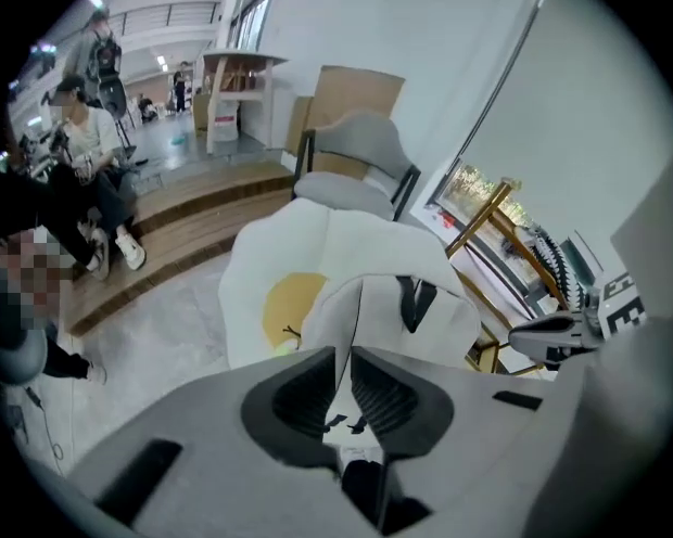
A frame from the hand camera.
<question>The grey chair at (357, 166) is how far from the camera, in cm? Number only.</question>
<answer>91.4</answer>
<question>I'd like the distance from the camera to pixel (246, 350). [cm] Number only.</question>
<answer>43.1</answer>
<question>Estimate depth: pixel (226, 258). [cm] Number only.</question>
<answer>80.9</answer>
